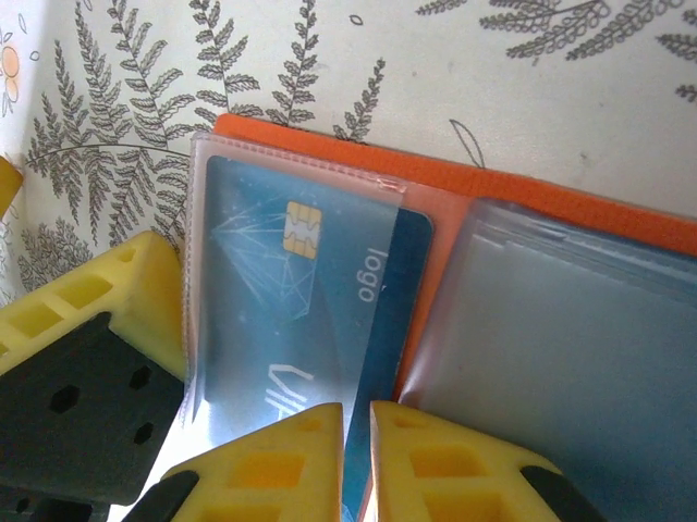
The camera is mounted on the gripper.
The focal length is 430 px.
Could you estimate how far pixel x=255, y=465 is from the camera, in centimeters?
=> Around 7.1 centimeters.
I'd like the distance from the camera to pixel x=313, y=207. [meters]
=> Around 0.091 meters.
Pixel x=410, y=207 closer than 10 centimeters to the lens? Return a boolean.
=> True
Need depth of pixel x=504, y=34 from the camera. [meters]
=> Around 0.071 meters.
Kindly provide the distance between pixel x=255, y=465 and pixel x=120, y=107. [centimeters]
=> Around 11.5 centimeters.
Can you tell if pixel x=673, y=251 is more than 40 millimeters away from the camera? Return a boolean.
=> True
